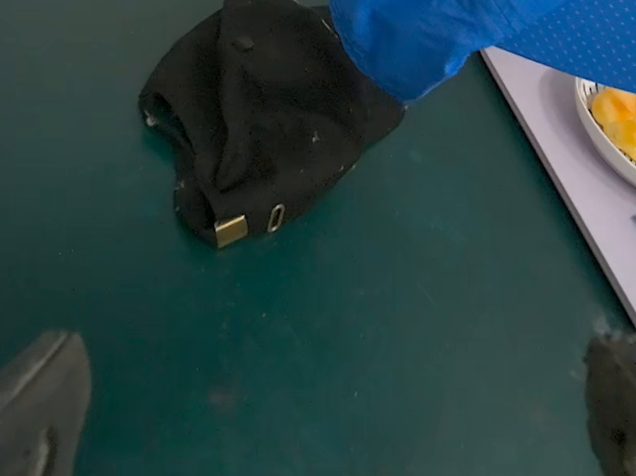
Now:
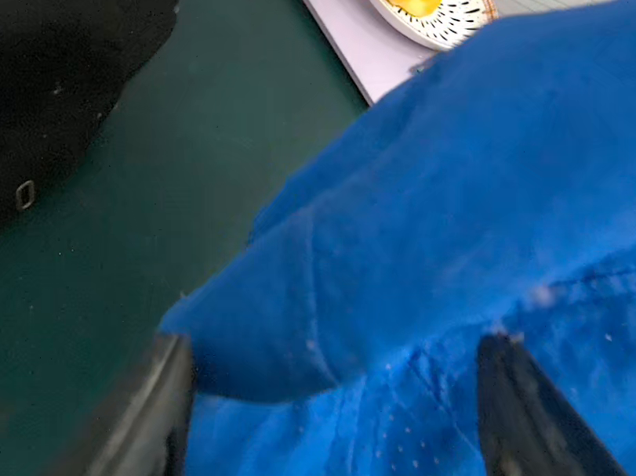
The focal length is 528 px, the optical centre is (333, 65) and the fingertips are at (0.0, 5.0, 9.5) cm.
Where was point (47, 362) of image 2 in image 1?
[269, 365]
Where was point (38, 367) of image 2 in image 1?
[262, 367]
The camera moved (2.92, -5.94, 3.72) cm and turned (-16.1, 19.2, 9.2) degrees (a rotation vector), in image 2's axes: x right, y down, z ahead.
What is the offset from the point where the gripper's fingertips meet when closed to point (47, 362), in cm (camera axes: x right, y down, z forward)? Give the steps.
Match in image 1: (269, 365)
Lens distortion: small
Corrected for the turn = (269, 365) rotated by (16.1, -19.2, -9.2) degrees = (131, 227)
Disparity in y = 227 - 362 = -135 px
Pixels from centre = 227 - 65 = 162 px
Depth = (focal length * move down - pixels from centre * move ahead) / disparity = (528 * (-5.94) - 162 * 3.72) / (-135) = (-3136.32 - 602.64) / (-135) = -3738.96 / (-135) = 27.7 cm
Right of the camera ≈ -15.0 cm
Down from the camera ≈ 14.6 cm
From the fingertips = (right, down, depth) - fingertips = (-15.0, 14.6, 27.7) - (0.0, 5.0, 9.5) = (-15.0, 9.6, 18.2) cm
Would closing now pinch that exact spot? no
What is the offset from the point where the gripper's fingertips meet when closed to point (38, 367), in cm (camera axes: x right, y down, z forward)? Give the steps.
Match in image 1: (262, 367)
Lens distortion: small
Corrected for the turn = (262, 367) rotated by (16.1, -19.2, -9.2) degrees = (125, 231)
Disparity in y = 231 - 367 = -136 px
Pixels from centre = 231 - 65 = 166 px
Depth = (focal length * move down - pixels from centre * move ahead) / disparity = (528 * (-5.94) - 166 * 3.72) / (-136) = (-3136.32 - 617.52) / (-136) = -3753.84 / (-136) = 27.6 cm
Right of the camera ≈ -15.4 cm
Down from the camera ≈ 14.8 cm
From the fingertips = (right, down, depth) - fingertips = (-15.4, 14.8, 27.6) - (0.0, 5.0, 9.5) = (-15.4, 9.8, 18.1) cm
Would closing now pinch that exact spot? no
